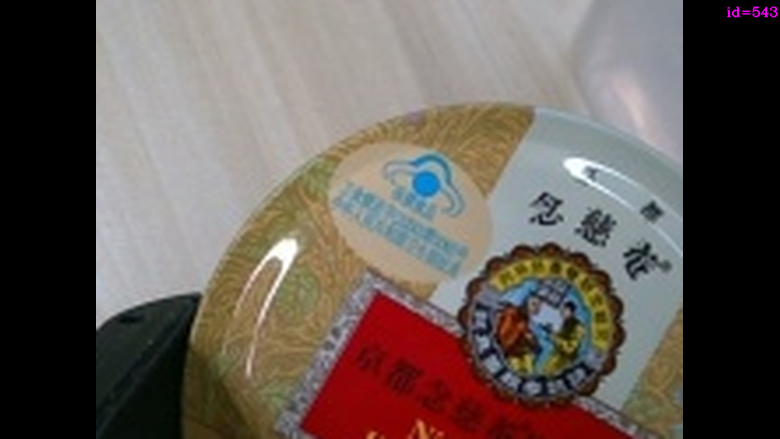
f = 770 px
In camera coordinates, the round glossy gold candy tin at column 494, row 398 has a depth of 7 cm.
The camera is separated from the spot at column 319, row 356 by 7 cm.
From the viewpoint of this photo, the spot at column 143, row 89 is 23 cm away.
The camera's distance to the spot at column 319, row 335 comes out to 7 cm.
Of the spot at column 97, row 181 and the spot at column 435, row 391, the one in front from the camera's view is the spot at column 435, row 391.
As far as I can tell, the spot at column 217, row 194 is 22 cm from the camera.
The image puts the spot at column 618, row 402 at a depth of 7 cm.
